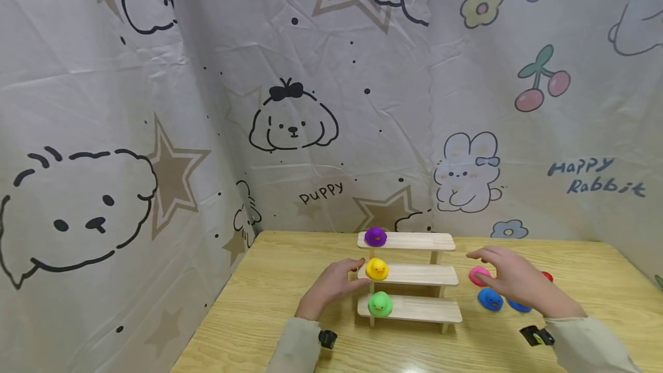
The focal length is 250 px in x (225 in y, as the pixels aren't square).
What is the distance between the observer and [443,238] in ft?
1.796

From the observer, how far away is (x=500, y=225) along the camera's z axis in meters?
0.715

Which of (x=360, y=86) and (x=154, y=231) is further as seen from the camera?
(x=360, y=86)

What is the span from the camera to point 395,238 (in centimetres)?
56.0

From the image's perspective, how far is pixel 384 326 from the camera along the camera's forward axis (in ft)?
1.740

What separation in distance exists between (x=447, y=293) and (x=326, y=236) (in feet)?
1.240

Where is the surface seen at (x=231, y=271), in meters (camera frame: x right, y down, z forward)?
(-0.278, 0.259, 0.708)

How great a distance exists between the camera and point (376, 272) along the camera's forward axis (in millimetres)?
510

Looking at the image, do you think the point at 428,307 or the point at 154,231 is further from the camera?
the point at 428,307

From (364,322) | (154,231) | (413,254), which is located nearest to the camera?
(154,231)

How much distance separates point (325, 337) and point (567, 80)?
719mm

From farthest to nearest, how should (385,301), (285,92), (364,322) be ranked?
1. (285,92)
2. (364,322)
3. (385,301)

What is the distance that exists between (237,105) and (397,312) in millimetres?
633

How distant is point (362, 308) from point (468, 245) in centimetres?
39.0

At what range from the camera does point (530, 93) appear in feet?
1.676

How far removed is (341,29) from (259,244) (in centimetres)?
68.1

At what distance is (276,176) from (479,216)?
59.2 cm

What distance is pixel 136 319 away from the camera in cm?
40.9

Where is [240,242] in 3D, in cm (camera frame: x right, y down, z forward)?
(-26.2, 17.4, 72.7)

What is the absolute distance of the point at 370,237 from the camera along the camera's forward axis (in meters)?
0.539

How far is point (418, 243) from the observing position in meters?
0.538

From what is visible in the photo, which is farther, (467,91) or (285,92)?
(285,92)

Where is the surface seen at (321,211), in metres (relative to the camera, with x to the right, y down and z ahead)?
(-0.032, 0.085, 0.793)
